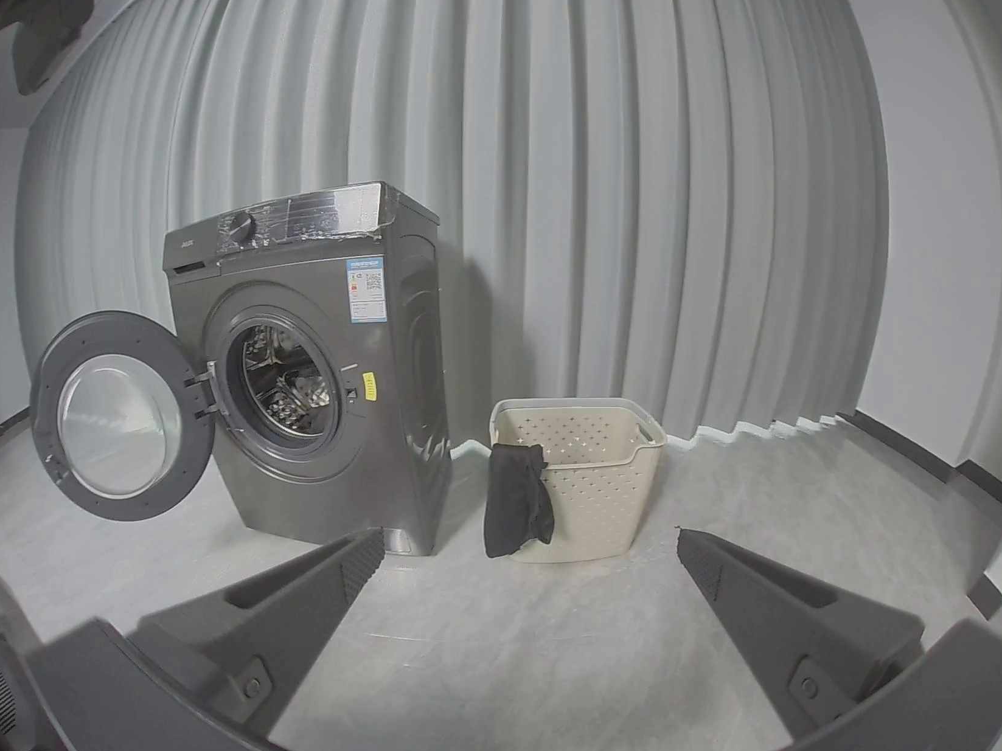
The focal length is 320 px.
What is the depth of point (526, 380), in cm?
118.2
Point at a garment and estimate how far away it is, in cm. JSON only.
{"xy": [517, 515], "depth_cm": 62.1}
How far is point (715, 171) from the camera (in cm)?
92.8
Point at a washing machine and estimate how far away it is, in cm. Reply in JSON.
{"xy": [298, 366], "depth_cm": 85.0}
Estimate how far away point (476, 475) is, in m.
1.088
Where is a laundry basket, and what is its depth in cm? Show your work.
Pixel: (602, 444)
Edge pixels: (577, 398), (580, 560)
Apparent span = sqrt((580 - 577)**2 + (560 - 398)**2) = 162 px
Real span ~ 42.5 cm
Distance = focal length * real span / apparent span = 320 * 42.5 / 162 = 84.0 cm
